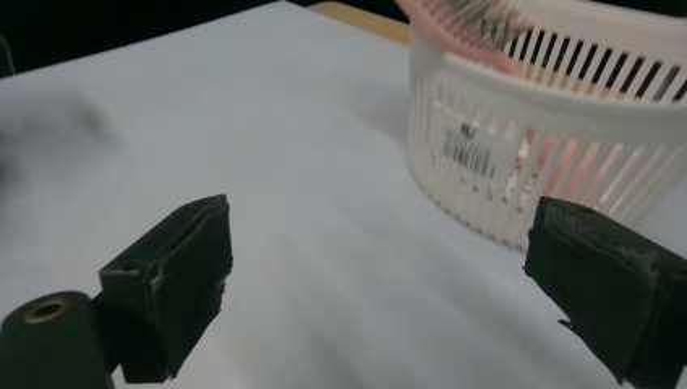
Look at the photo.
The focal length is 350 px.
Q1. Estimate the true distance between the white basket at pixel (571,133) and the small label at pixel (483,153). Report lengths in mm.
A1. 38 millimetres

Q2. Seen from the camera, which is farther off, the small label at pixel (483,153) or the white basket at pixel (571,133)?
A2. The small label

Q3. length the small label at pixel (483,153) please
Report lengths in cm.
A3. 4.7 centimetres

